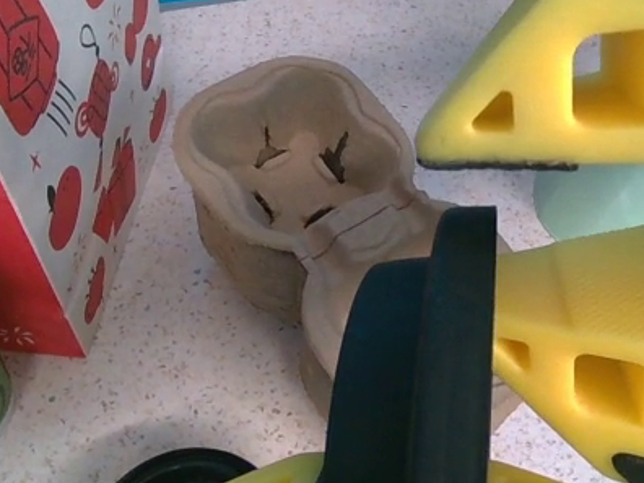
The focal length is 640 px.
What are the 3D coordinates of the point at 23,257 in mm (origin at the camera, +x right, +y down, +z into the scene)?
(-126, 7, 285)

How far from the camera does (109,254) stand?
0.39 meters

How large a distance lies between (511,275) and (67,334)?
0.30 metres

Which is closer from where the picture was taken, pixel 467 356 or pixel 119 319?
pixel 467 356

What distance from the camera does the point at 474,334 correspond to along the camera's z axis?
74mm

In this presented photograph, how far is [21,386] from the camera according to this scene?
1.195 feet

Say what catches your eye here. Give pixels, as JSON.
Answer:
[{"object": "lid", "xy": [410, 392]}]

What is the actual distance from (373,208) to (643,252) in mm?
207

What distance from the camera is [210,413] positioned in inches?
14.34

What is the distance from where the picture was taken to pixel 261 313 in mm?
404

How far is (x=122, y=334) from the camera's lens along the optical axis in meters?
0.39

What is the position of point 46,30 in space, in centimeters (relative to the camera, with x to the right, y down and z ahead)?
(-10.4, -8.0, 25.4)

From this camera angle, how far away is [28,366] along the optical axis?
0.37 m

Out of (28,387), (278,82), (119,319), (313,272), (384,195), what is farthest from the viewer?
(119,319)

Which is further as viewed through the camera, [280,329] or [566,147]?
[280,329]

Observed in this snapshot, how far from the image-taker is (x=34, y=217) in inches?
10.73

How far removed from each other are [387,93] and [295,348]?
245mm

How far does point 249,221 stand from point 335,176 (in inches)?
3.05
